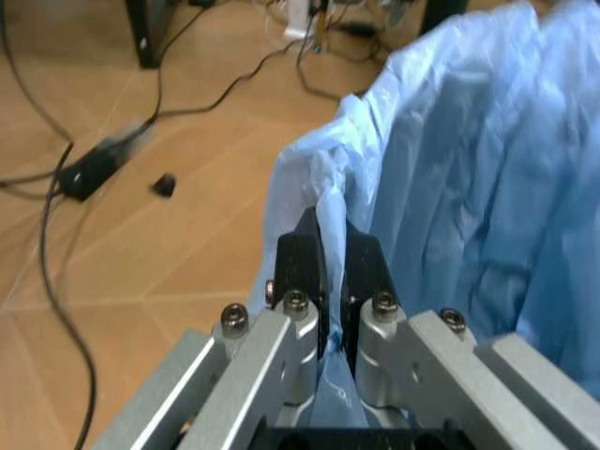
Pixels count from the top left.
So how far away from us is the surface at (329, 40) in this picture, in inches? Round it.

Around 43 inches.

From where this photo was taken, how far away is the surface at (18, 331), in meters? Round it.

The depth is 0.43 meters.

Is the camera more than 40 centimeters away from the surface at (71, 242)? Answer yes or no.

Yes

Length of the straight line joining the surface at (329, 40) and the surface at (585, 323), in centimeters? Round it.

About 109 centimeters, straight-line.

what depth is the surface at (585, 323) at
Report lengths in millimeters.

That's 157 millimeters.

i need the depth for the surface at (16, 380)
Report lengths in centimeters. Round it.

Roughly 39 centimeters.

